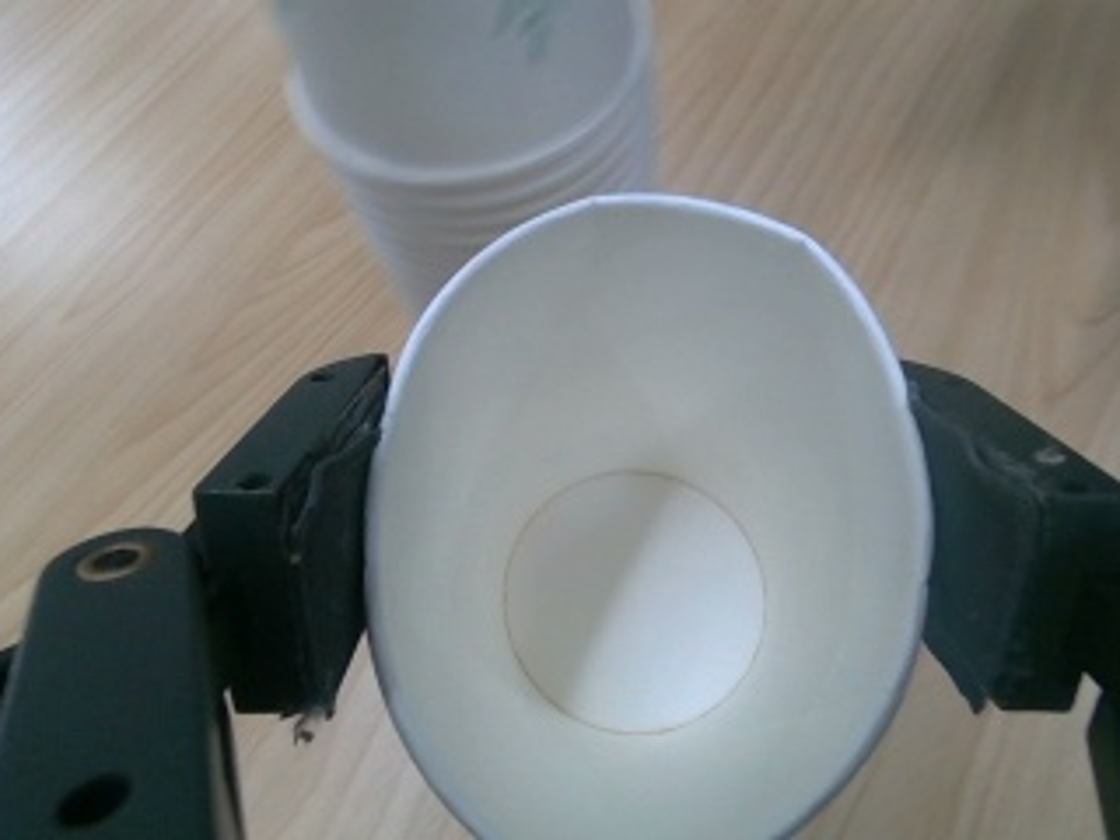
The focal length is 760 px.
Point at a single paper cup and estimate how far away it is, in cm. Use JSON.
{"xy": [645, 561], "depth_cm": 13.7}
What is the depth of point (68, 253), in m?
0.269
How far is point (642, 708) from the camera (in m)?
0.122
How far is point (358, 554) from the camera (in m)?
0.086
